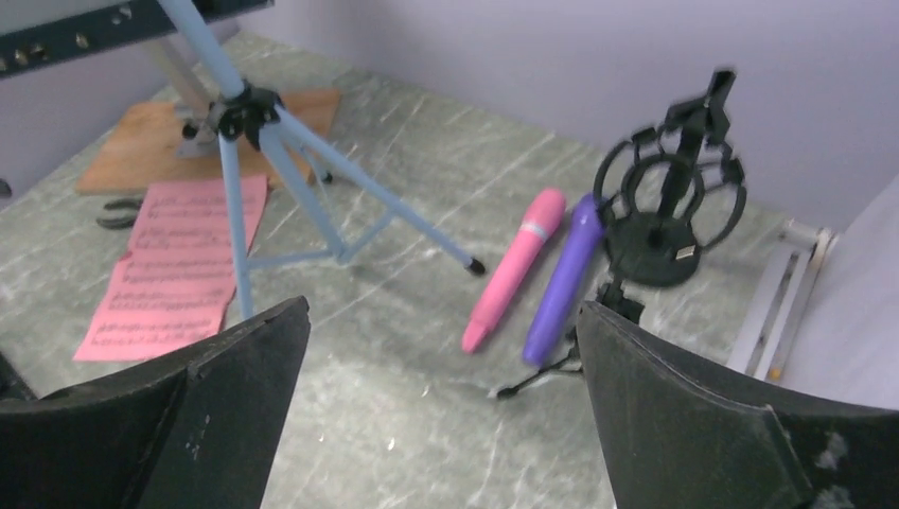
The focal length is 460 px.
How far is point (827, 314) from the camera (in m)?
0.468
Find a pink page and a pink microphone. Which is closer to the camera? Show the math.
Pink page: pixel (170, 294), depth ≈ 64.8 cm
Pink microphone: pixel (544, 212), depth ≈ 58.2 cm
Comparison: 58.2 < 64.8
Closer to the camera: pink microphone
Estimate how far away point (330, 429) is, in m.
0.513
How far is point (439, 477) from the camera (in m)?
0.470
